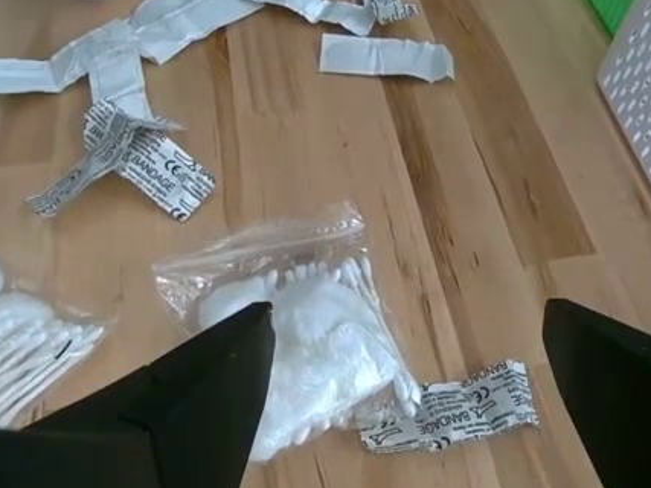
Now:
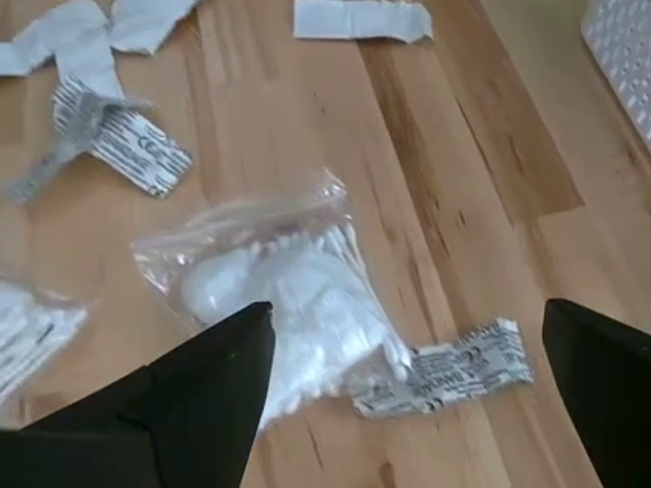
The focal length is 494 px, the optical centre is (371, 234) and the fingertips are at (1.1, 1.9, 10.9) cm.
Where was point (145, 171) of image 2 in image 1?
[169, 193]
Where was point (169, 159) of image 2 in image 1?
[194, 183]
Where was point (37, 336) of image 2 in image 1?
[55, 351]
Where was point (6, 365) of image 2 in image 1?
[23, 378]
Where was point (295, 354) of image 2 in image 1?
[307, 384]
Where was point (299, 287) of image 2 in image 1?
[315, 318]
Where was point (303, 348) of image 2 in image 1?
[316, 379]
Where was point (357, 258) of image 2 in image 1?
[372, 292]
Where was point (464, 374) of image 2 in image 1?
[472, 414]
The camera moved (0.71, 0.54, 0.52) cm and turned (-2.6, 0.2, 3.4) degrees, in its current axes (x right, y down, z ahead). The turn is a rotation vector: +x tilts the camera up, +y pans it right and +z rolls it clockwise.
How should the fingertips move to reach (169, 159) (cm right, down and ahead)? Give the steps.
In image 1: (194, 183)
Lens distortion: small
Without the rotation = (194, 183) rotated by (2.6, -0.2, -3.4) degrees = (188, 171)
Parallax in x = 188 − 169 = 19 px
Pixels from centre = 188 − 371 = -183 px
Depth = (focal length × move right − pixels from centre × move ahead) ÷ parallax = (494 × 0.71 − (-183) × 0.52) ÷ 19 = (350.74 − (-95.16)) ÷ 19 = 445.9 ÷ 19 = 23.5 cm
Right of the camera = (x − centre x) × depth ÷ focal length = (169 − 371) × 23.5 ÷ 494 = -9.6 cm
Down from the camera = (y − centre y) × depth ÷ focal length = (159 − 234) × 23.5 ÷ 494 = -3.6 cm
Offset = (right, down, depth) − fingertips = (-9.6, -3.6, 23.5) − (1.1, 1.9, 10.9) = (-10.7, -5.5, 12.6) cm
Would closing now pinch that exact spot? no
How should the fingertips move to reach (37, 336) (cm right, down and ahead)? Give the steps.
In image 1: (55, 351)
Lens distortion: small
Without the rotation = (55, 351) rotated by (2.6, -0.2, -3.4) degrees = (63, 346)
Parallax in x = 63 − 37 = 26 px
Pixels from centre = 63 − 371 = -308 px
Depth = (focal length × move right − pixels from centre × move ahead) ÷ parallax = (494 × 0.71 − (-308) × 0.52) ÷ 26 = (350.74 − (-160.16)) ÷ 26 = 510.9 ÷ 26 = 19.6 cm
Right of the camera ≈ -13.4 cm
Down from the camera ≈ 4.1 cm
Offset = (right, down, depth) − fingertips = (-13.4, 4.1, 19.6) − (1.1, 1.9, 10.9) = (-14.5, 2.2, 8.7) cm
Would closing now pinch that exact spot? no
